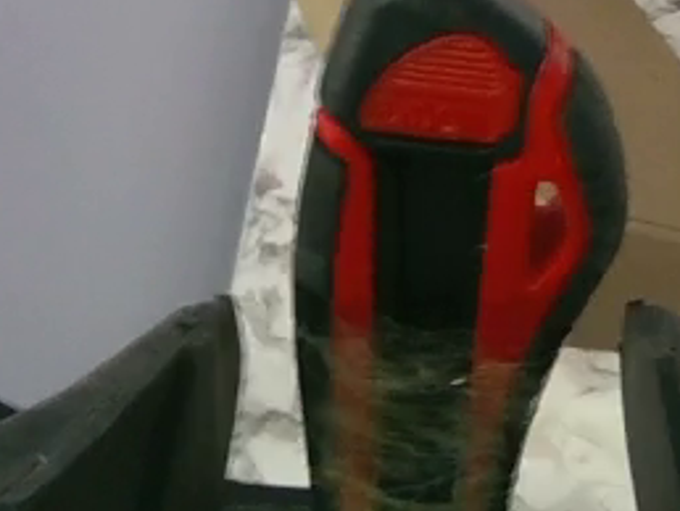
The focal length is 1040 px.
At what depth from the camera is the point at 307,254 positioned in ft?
0.432

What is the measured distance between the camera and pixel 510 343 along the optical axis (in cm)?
13.3

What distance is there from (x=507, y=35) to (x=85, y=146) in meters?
0.727

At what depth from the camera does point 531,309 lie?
0.421ft

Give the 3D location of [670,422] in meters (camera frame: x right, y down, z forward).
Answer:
(0.042, 0.021, 0.129)

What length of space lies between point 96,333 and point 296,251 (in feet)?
2.348

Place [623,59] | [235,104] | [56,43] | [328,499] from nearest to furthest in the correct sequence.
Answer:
[328,499] < [623,59] < [56,43] < [235,104]

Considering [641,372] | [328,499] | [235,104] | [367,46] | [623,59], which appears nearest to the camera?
[367,46]

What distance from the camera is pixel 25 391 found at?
2.627 ft

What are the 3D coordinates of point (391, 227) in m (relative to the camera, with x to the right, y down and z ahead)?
(0.006, -0.003, 0.124)

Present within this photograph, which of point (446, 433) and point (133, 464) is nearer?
point (133, 464)

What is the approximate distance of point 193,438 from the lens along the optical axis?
0.142 metres

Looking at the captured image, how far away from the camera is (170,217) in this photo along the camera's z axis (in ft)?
2.779

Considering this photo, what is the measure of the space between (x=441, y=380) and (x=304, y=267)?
0.024m

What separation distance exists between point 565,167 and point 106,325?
74.5 cm

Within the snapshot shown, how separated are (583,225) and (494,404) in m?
0.033

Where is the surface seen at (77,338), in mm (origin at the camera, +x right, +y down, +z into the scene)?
(-195, 62, 817)

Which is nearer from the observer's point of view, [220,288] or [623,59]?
[623,59]

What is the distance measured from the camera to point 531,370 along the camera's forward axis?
136mm

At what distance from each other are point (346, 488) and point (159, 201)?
0.700 m

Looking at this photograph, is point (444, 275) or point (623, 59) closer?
point (444, 275)

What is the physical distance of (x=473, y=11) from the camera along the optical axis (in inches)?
4.25

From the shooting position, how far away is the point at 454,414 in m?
0.143
